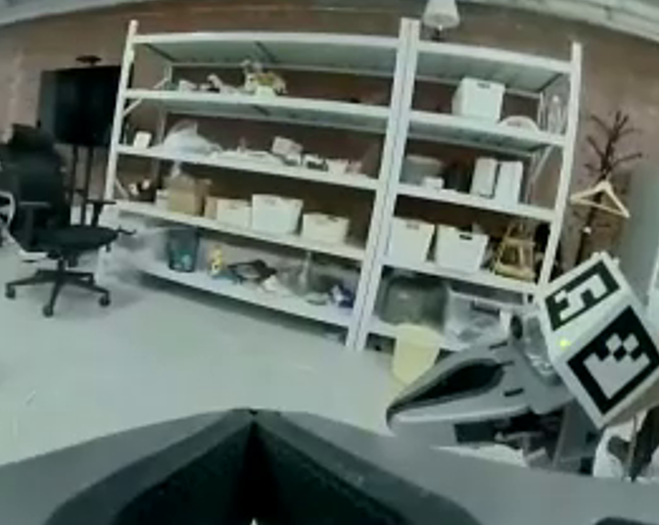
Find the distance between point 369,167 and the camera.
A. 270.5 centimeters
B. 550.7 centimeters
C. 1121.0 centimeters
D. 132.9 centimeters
A. 270.5 centimeters
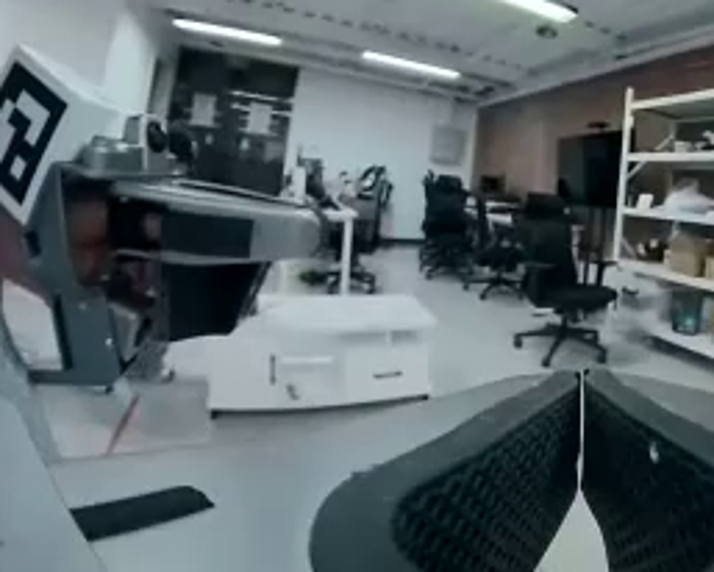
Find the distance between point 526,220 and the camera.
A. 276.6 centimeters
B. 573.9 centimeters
A. 276.6 centimeters
